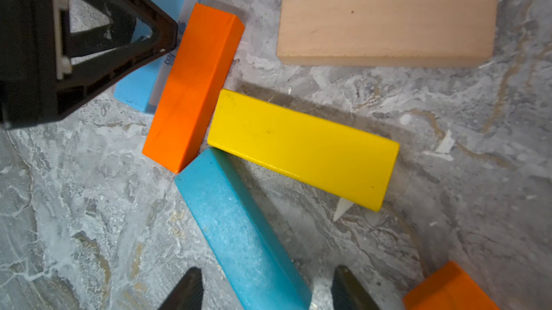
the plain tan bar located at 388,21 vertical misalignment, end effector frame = 8.1 centimetres up.
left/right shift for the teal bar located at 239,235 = 1.6 centimetres to the left.
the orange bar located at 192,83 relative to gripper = 4.5 centimetres to the left, 5.0 centimetres up and 7.7 centimetres forward.
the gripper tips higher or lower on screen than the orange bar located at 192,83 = Lower.
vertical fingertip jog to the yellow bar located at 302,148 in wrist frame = 3.0 centimetres up.
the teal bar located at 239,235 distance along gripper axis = 3.2 centimetres.
